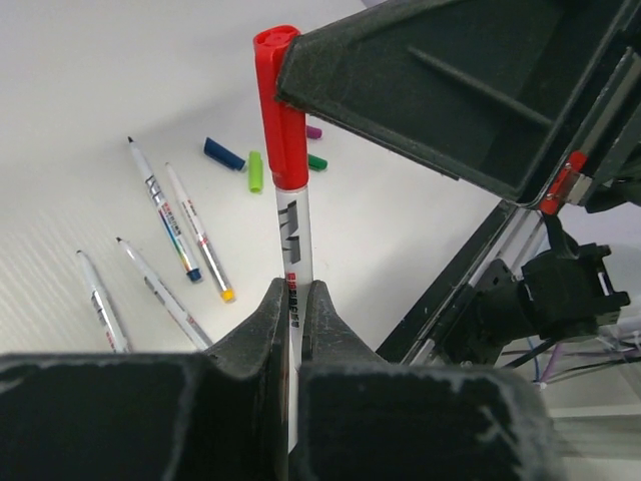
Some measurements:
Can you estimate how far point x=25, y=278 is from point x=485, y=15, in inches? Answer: 11
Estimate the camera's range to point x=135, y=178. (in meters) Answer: 0.32
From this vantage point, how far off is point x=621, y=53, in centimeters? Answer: 11
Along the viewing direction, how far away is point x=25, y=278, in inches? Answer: 10
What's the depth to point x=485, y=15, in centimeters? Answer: 11
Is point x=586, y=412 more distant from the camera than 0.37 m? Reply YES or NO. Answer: YES.
